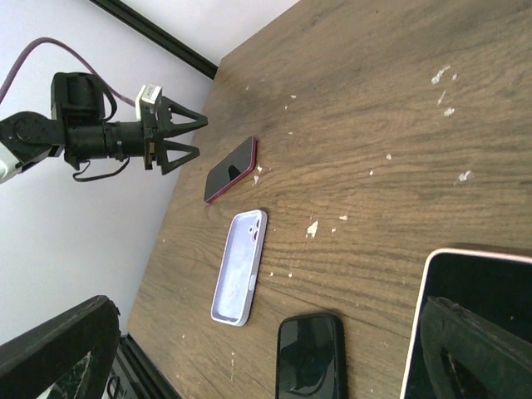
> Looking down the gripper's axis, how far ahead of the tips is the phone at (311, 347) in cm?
14.0
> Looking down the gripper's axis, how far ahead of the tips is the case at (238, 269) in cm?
28.8
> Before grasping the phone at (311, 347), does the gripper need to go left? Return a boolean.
False
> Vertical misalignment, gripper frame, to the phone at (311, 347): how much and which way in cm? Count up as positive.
-17.7
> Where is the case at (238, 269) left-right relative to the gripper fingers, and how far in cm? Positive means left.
4.0
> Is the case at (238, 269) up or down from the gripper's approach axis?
down
